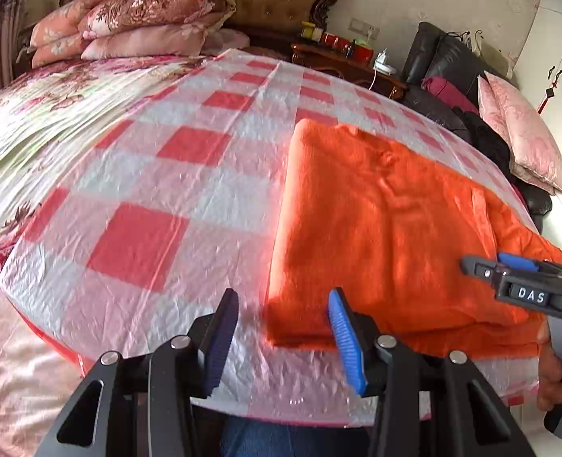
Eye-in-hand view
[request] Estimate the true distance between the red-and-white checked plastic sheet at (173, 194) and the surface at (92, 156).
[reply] Roughly 0.106 m.
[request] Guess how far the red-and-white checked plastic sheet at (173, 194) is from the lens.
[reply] Estimated at 0.168 m.
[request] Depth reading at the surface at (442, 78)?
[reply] 0.839 m from the camera.
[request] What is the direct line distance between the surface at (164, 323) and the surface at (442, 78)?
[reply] Roughly 1.347 m in a straight line.
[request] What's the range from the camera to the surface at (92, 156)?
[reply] The surface at (92, 156) sits about 0.174 m away.
